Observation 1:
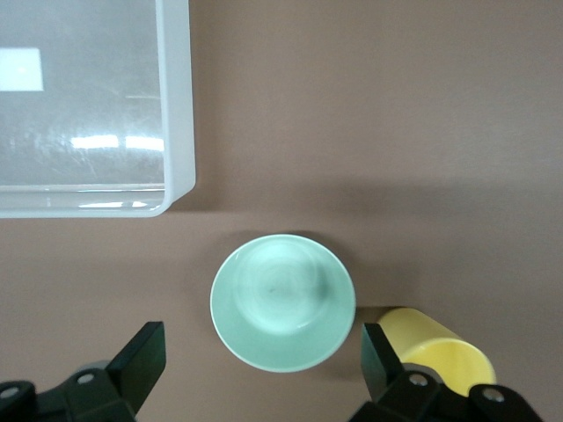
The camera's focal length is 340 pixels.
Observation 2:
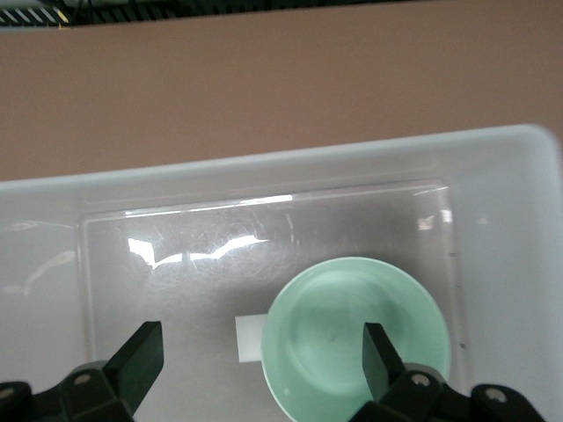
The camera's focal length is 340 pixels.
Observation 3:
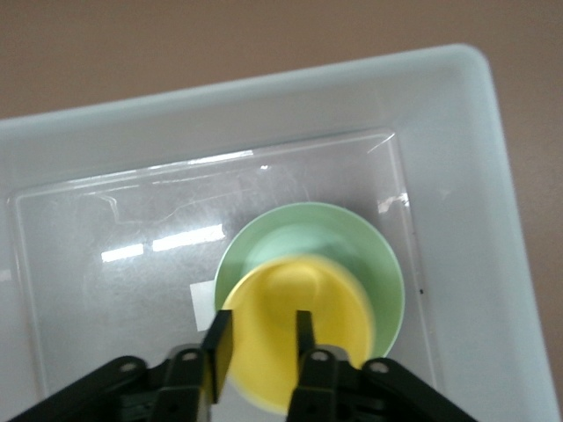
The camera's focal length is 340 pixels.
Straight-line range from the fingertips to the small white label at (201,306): 11 cm.
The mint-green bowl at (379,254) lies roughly 10 cm from the fingertips.
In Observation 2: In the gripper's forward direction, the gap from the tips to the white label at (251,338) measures 10 cm.
